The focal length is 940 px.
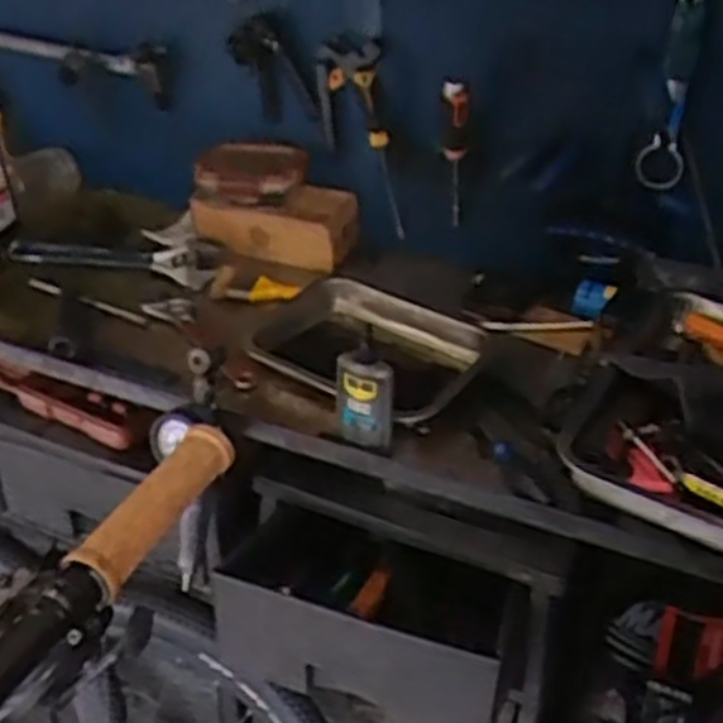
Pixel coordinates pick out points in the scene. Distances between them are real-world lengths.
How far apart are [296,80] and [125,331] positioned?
1.251 ft

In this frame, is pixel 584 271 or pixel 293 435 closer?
pixel 293 435

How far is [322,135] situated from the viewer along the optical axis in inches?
47.94

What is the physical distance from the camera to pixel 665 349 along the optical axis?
102.8cm

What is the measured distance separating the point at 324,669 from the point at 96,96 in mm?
855

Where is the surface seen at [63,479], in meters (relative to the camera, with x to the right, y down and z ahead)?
(-0.360, 0.142, 1.159)

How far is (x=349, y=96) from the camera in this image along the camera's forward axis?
1.162 metres

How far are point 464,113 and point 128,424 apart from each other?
0.527 m

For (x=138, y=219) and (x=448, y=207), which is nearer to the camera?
(x=448, y=207)

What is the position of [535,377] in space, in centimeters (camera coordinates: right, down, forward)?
(19.6, 1.8, 105.9)

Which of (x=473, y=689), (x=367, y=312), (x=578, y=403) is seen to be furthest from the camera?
(x=367, y=312)

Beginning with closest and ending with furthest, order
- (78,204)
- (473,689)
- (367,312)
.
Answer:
(473,689) < (367,312) < (78,204)

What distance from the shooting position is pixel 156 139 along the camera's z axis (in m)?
1.371

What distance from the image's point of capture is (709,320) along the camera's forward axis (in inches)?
40.04

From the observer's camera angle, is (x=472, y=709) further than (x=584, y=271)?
No

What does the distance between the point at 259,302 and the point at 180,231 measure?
241 mm

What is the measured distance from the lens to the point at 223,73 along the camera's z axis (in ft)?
4.006

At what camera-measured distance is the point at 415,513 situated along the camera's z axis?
3.299 feet

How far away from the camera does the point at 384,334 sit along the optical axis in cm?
110.7

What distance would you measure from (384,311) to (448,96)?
0.259 meters

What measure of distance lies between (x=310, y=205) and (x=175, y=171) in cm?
29.2

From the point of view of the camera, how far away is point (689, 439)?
0.812m

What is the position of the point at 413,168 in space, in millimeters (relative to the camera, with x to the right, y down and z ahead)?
(66, -241, 1169)
